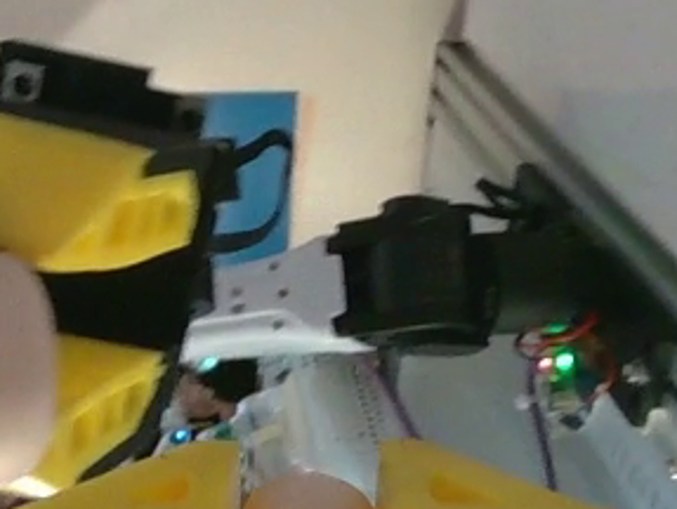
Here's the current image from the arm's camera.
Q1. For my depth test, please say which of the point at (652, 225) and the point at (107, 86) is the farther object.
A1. Of the two, the point at (652, 225) and the point at (107, 86), the farther is the point at (652, 225).

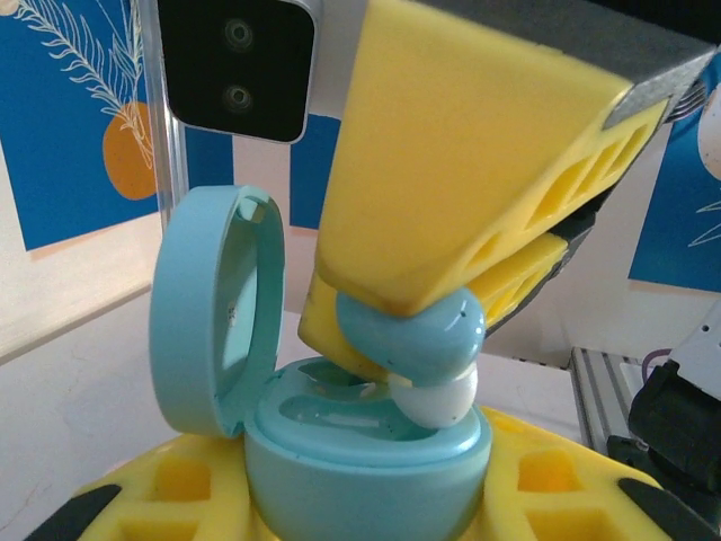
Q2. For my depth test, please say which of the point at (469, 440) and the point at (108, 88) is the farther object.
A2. Of the two, the point at (469, 440) and the point at (108, 88), the farther is the point at (108, 88).

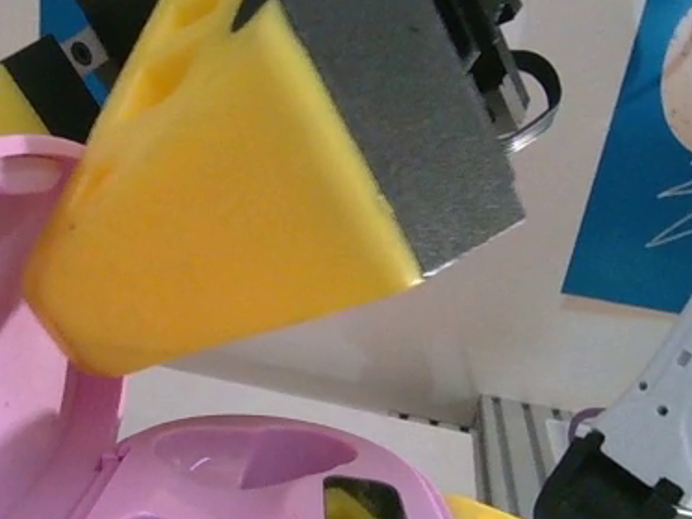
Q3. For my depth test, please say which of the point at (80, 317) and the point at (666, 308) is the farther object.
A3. Of the two, the point at (80, 317) and the point at (666, 308), the farther is the point at (666, 308).

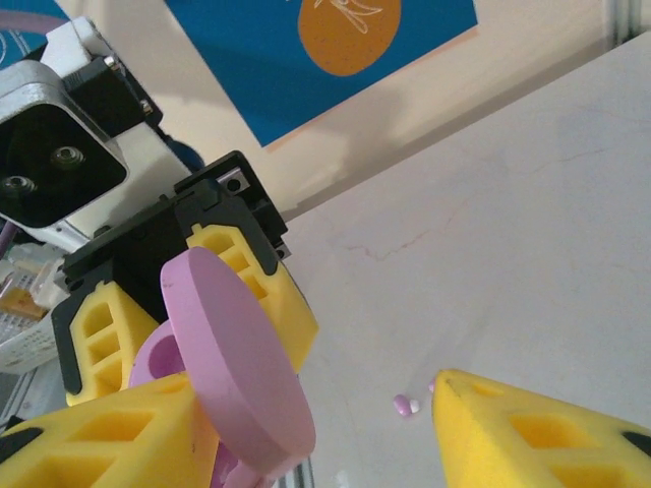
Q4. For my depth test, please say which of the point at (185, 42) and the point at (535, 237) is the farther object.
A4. Of the two, the point at (185, 42) and the point at (535, 237), the farther is the point at (185, 42).

